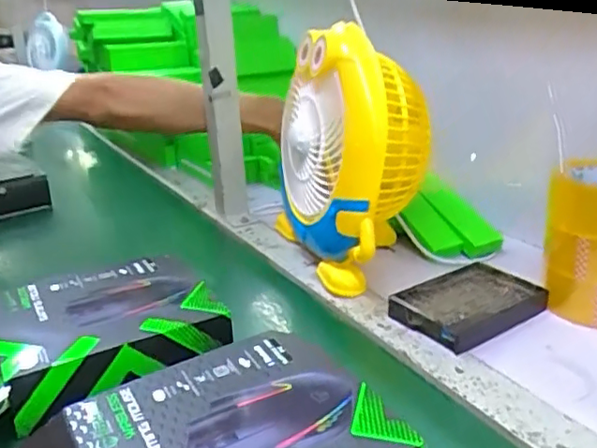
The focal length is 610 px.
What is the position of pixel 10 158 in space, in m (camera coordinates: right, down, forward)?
(-0.381, -0.086, 0.804)

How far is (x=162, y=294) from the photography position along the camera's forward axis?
556 mm

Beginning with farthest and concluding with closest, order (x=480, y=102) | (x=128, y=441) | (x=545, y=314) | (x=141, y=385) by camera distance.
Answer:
(x=480, y=102) → (x=545, y=314) → (x=141, y=385) → (x=128, y=441)

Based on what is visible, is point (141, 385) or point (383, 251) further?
point (383, 251)

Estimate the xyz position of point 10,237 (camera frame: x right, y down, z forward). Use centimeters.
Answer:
(-39.1, 1.8, 82.6)

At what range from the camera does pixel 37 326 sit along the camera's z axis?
504mm

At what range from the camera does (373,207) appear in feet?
2.002

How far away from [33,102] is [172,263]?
0.295m

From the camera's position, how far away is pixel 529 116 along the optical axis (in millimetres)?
1121

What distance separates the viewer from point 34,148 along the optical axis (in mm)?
917

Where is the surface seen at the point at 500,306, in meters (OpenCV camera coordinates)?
(0.195, 0.079, 0.585)

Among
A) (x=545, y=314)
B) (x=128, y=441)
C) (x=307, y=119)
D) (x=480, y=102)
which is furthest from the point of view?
(x=480, y=102)

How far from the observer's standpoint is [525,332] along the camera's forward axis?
22.33 inches

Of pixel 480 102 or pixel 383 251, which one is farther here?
pixel 480 102

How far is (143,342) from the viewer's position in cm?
49.1

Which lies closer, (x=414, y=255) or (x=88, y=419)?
(x=88, y=419)

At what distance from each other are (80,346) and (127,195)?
48.0 centimetres

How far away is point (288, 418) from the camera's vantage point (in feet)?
1.261

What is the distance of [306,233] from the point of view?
696 mm

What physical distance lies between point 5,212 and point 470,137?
79.3cm

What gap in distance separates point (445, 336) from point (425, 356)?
0.083 ft

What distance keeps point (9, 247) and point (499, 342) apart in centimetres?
63.2

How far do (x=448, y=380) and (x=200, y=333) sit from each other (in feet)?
0.687
